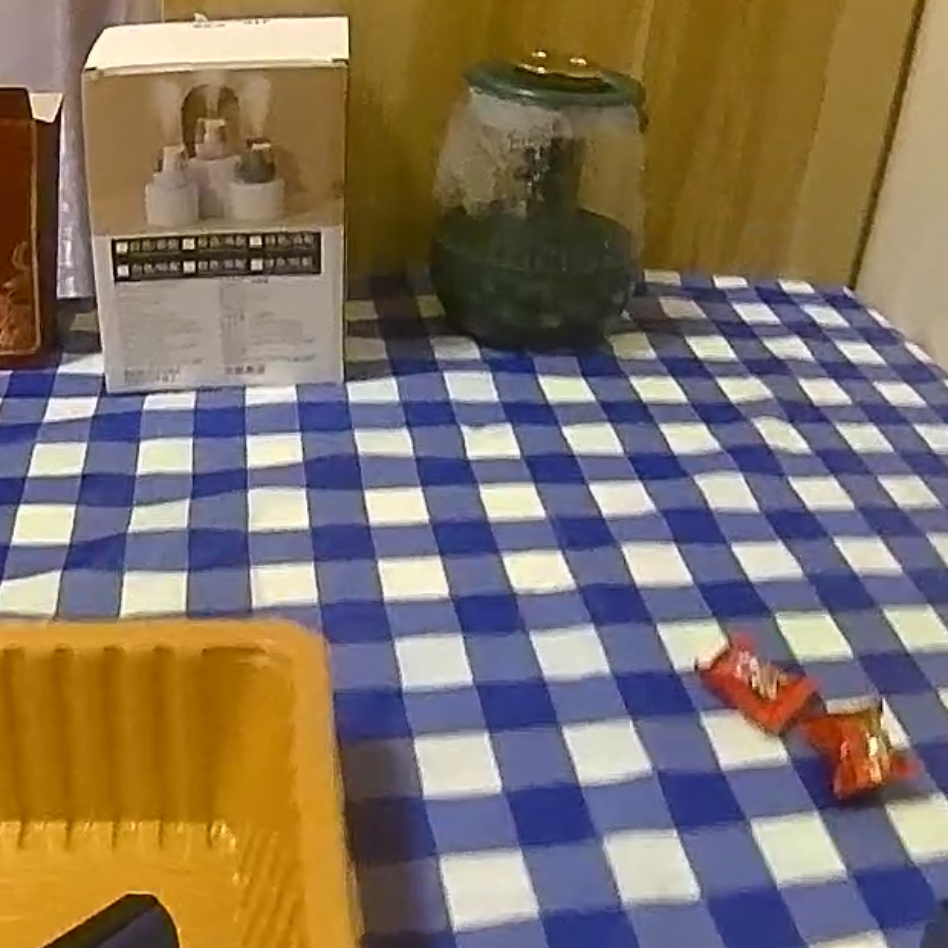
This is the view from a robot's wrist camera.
Looking at the jar, how wide is it?
=> About 12.1 centimeters.
the orange tray or the table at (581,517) nearer to camera
=> The orange tray.
What's the z-distance of the jar from the camera?
=> About 59.7 centimeters.
